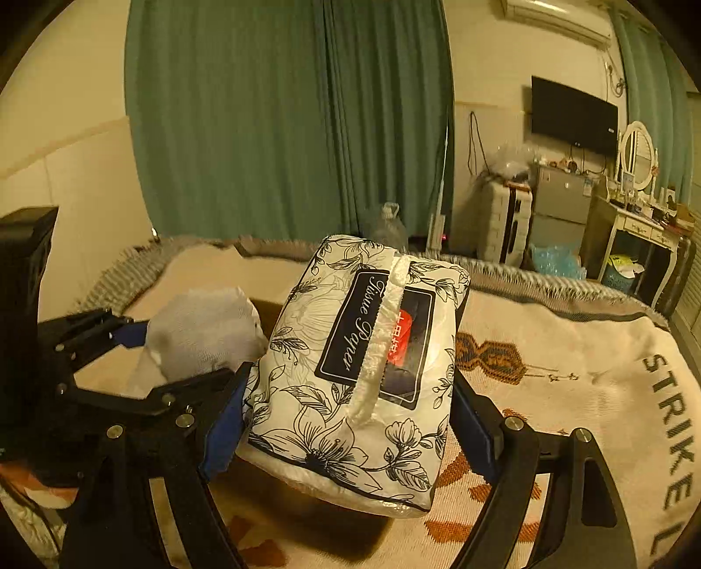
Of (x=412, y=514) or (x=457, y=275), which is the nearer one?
(x=412, y=514)

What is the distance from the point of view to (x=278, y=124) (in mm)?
1272

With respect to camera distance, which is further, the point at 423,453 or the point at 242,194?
the point at 242,194

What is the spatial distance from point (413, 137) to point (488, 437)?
2046 mm

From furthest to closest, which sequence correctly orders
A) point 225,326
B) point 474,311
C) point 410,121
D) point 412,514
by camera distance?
1. point 410,121
2. point 474,311
3. point 225,326
4. point 412,514

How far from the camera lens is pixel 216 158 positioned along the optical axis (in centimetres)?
97.6

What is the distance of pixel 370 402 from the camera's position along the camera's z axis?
0.087 meters

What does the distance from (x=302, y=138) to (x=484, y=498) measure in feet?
5.975

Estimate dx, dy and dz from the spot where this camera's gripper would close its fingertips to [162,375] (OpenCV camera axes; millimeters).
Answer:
(-124, 18, 12)

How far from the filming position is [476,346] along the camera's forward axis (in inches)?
12.60

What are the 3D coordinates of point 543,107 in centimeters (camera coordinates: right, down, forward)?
(125.3, -120.6, 107.8)

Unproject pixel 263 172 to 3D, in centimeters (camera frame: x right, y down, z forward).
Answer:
(-44.9, -63.6, 127.1)

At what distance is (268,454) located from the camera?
0.080 m

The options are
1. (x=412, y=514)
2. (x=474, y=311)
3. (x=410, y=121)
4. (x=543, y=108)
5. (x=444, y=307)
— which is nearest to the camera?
(x=412, y=514)

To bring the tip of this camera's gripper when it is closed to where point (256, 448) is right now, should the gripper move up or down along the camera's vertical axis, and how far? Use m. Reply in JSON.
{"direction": "down", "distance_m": 0.019}

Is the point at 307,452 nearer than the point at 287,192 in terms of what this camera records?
Yes

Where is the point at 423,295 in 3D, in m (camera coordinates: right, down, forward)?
(0.031, 0.001, 0.111)

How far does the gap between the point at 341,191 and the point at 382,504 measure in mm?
2177

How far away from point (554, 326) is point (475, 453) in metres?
0.371

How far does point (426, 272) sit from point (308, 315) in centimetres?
5.5

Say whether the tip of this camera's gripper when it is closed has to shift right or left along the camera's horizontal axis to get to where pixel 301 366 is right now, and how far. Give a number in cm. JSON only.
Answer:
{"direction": "left", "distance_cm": 1.9}

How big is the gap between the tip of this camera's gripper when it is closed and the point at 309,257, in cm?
42.0

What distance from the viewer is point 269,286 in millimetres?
467

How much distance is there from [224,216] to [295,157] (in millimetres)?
657

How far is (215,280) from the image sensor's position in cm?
50.2

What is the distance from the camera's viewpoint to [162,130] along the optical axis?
0.689 m

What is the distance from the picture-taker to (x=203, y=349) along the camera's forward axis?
14.4 cm
